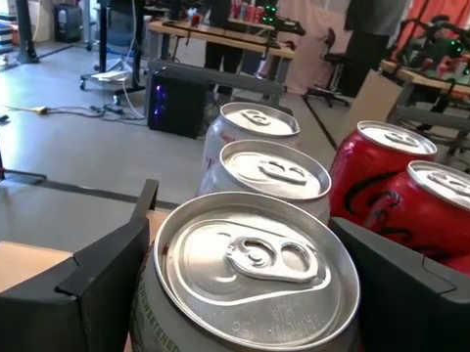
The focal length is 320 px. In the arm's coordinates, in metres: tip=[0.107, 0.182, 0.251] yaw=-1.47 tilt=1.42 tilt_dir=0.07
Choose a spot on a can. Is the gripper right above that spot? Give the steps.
Can: at (245, 266)
Spot straight below the gripper: (239, 234)
Gap right in the picture ≈ -0.004 m
Gap up in the picture ≈ -0.027 m
Picture right, in the arm's axes = (cos(yaw), sin(yaw)) = (cos(-1.47), sin(-1.47)) = (0.101, -0.995)
Picture up, in the arm's axes = (-sin(yaw), cos(yaw)) = (0.995, 0.101)
Move = gap right × picture right + gap up × picture up = -0.004 × (0.101, -0.995) + (-0.027) × (0.995, 0.101) = (-0.027, 0.001) m
Goal = tip + move = (0.107, 0.182) + (-0.027, 0.001) = (0.080, 0.183) m
Length of the move = √((-0.027)² + 0.001²) = 0.027 m
Lined up (within 0.02 m)? 0.027 ≥ 0.02, so no
